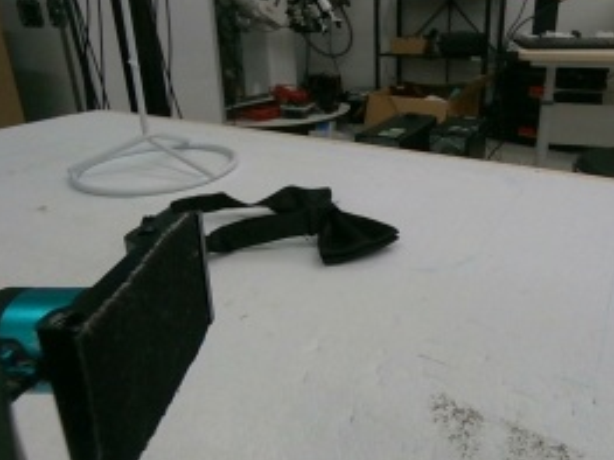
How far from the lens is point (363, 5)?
3.145 m

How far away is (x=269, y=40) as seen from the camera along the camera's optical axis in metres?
3.001

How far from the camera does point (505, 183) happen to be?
1.258 ft

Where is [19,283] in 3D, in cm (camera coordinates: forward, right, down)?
(28.7, -15.0, 2.8)

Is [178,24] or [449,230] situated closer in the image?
[449,230]

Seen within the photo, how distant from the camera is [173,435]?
180mm

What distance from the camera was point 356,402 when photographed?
18.6 centimetres

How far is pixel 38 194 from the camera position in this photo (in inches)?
16.38

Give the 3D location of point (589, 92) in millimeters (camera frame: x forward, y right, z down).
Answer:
(2208, 1314, -642)

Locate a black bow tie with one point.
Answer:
(271,220)

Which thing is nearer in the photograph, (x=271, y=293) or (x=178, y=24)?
(x=271, y=293)

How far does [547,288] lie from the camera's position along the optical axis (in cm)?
24.5

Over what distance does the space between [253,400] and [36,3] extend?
2.348m

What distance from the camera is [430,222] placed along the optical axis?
32.6 centimetres

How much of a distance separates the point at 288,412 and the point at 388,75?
334.5 centimetres

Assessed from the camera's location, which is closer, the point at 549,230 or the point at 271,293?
the point at 271,293

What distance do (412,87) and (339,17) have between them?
0.641 meters

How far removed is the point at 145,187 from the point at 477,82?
250.7 centimetres
